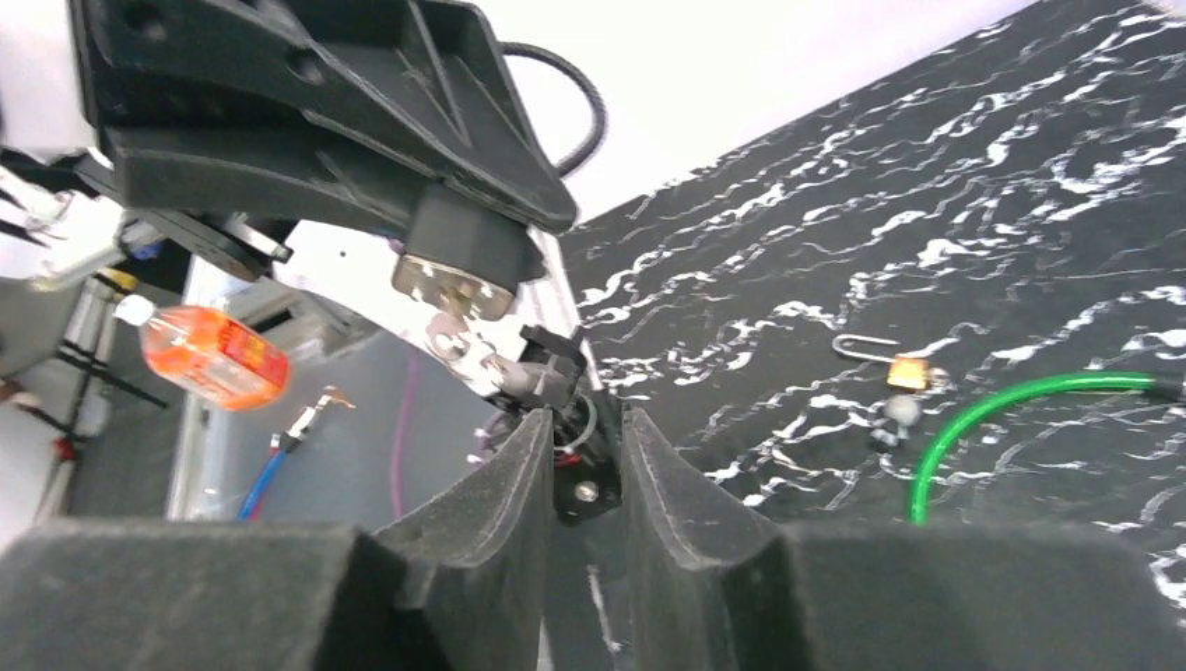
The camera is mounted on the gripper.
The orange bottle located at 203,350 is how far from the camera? Approx. 70.0 centimetres.
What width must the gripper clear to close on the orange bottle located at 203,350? Approx. 9.9 centimetres.
